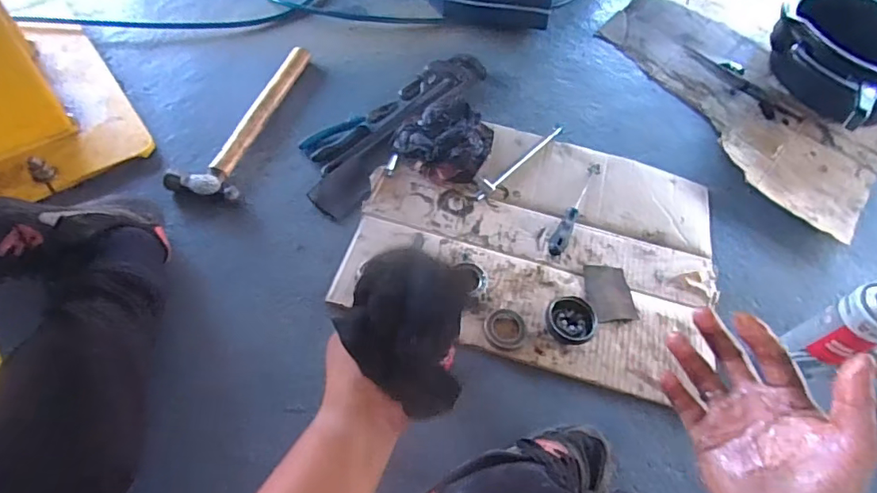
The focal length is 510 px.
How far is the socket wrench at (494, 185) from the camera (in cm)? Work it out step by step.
Opposite edges: (476, 199), (559, 126)
True size across the line of sight ~ 19.9 cm
Size in pixels = sqrt((559 - 476)**2 + (199 - 126)**2) = 111 px
Depth = focal length * true size / size in pixels = 510 * 19.9 / 111 = 91.4 cm
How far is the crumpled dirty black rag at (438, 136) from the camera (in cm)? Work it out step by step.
Opposite edges: (401, 126), (476, 175)
True size across the line of sight ~ 15.9 cm
Size in pixels = sqrt((476 - 401)**2 + (175 - 126)**2) = 90 px
Depth = focal length * true size / size in pixels = 510 * 15.9 / 90 = 90.1 cm
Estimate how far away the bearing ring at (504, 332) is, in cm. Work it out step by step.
Opposite edges: (505, 308), (505, 351)
True size across the line of sight ~ 6.2 cm
Size in pixels = 351 - 308 = 43 px
Depth = focal length * true size / size in pixels = 510 * 6.2 / 43 = 73.5 cm
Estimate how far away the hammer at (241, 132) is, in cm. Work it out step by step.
Opposite edges: (166, 188), (308, 51)
True size across the line of sight ~ 36.1 cm
Size in pixels = sqrt((308 - 166)**2 + (188 - 51)**2) = 197 px
Depth = focal length * true size / size in pixels = 510 * 36.1 / 197 = 93.5 cm
